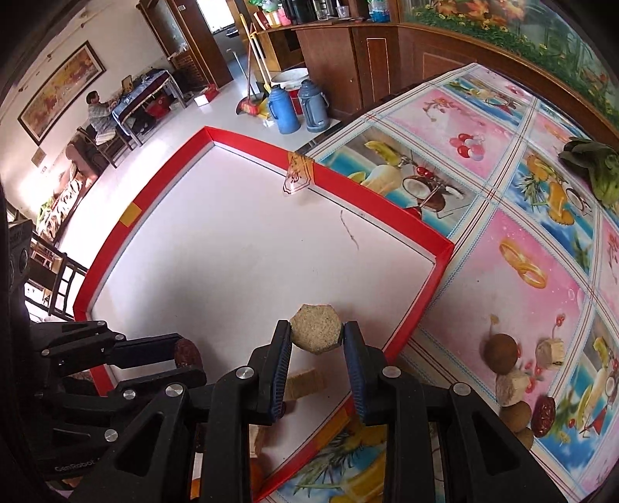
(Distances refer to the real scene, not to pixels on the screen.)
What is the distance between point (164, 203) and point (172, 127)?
3.08 metres

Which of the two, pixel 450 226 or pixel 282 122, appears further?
pixel 282 122

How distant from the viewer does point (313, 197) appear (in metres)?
0.18

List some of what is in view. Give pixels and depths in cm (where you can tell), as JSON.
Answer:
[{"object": "date", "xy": [543, 413]}, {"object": "patterned tablecloth", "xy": [503, 217], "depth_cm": 15.1}, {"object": "green leafy vegetable", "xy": [595, 166]}, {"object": "beige hexagonal chunk", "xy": [315, 328], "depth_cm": 11.3}]

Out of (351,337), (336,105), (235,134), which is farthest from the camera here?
(336,105)

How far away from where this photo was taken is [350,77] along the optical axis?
1.03 meters

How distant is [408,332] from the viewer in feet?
0.36

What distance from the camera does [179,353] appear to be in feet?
0.41

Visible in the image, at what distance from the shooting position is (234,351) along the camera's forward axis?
0.14 meters

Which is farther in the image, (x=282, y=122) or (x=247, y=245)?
(x=282, y=122)

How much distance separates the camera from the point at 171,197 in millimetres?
210

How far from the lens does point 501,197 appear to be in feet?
0.52

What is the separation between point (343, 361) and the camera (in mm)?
133

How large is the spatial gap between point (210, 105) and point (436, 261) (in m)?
3.10

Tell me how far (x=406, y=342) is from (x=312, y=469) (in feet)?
0.34

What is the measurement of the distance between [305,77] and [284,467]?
1.79m

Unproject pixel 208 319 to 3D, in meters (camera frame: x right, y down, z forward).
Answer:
(-0.077, 0.037, 0.155)

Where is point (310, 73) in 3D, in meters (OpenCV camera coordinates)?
(-0.036, -1.252, 1.170)
